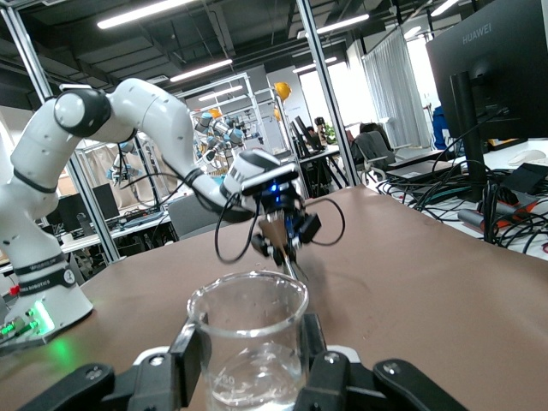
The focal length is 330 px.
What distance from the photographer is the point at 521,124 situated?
0.760m

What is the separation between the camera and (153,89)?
78.7 cm

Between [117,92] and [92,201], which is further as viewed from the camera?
[92,201]

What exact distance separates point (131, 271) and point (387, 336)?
1.063 meters

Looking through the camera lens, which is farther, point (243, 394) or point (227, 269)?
point (227, 269)

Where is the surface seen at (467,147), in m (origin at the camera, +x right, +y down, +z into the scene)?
(0.496, -0.153, 0.851)

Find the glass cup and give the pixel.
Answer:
[247,330]

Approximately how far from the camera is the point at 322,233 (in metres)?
0.976

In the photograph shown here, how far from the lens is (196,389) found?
468 mm

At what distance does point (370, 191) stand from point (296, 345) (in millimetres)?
1219

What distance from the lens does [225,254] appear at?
106.4cm

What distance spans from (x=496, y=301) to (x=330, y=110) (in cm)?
112.4

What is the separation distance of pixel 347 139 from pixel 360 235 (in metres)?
0.711

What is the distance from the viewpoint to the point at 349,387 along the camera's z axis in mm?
105

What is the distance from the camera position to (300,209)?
2.051ft

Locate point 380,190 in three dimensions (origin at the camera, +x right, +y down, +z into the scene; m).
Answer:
(0.397, -0.062, 1.259)

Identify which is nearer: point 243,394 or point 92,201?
point 243,394

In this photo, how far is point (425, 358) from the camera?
393mm
